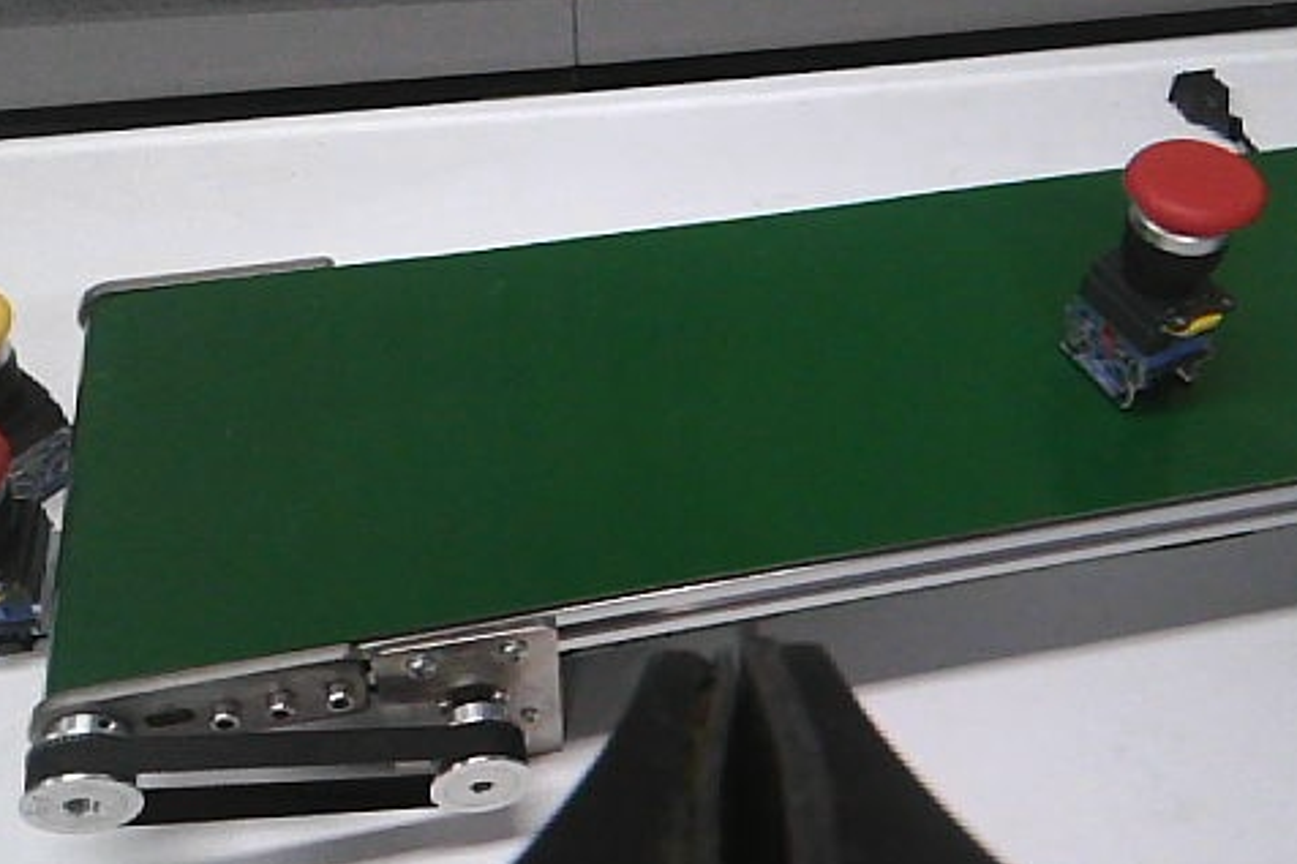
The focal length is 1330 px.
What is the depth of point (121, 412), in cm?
40.0
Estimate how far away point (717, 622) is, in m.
0.380
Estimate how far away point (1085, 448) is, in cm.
40.4
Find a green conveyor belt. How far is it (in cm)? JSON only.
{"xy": [325, 456], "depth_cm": 39.3}
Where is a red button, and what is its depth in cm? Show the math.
Position in the image: (1197, 189)
Opposite edges: (1126, 188), (1265, 188)
Apparent size = 1265 - 1126 = 139 px
True size ~ 3.6 cm
Distance = focal length * true size / apparent size = 1330 * 3.6 / 139 = 34.4 cm
